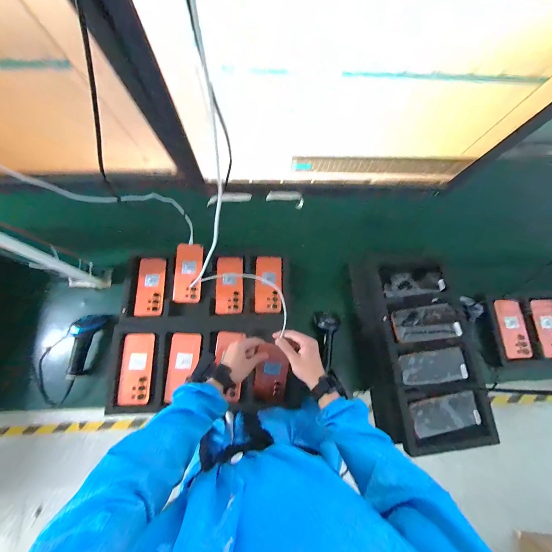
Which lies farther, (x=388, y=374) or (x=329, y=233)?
(x=329, y=233)

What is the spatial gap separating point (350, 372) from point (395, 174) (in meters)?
0.535

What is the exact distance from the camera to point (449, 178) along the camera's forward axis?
343 millimetres

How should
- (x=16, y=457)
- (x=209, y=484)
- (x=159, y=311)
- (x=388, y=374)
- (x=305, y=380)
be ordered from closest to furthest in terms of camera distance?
1. (x=209, y=484)
2. (x=305, y=380)
3. (x=388, y=374)
4. (x=159, y=311)
5. (x=16, y=457)

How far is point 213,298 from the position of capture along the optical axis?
2.458 ft

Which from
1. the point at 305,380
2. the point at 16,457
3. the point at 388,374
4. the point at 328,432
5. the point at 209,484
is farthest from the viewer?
the point at 16,457

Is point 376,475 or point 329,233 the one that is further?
point 329,233

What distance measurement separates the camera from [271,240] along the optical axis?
2.582 feet

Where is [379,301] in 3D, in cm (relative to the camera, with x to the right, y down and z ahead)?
(28.4, 6.9, 67.8)

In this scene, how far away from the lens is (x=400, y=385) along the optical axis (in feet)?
2.028

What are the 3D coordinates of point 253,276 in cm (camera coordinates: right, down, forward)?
(-7.0, 0.1, 76.8)

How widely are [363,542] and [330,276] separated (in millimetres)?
567

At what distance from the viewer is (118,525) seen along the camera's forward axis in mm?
279

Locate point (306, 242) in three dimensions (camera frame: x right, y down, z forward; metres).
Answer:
(0.096, -0.105, 0.774)

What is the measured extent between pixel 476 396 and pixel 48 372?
1.190 metres

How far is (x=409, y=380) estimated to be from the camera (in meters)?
0.624

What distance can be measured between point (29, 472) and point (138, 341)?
190.9 cm

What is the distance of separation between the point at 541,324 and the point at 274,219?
0.940 metres

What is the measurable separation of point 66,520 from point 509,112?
25.44 inches

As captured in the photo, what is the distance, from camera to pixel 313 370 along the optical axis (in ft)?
1.710

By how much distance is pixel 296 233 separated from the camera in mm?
778

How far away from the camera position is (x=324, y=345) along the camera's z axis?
2.310ft

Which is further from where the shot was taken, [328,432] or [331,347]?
[331,347]
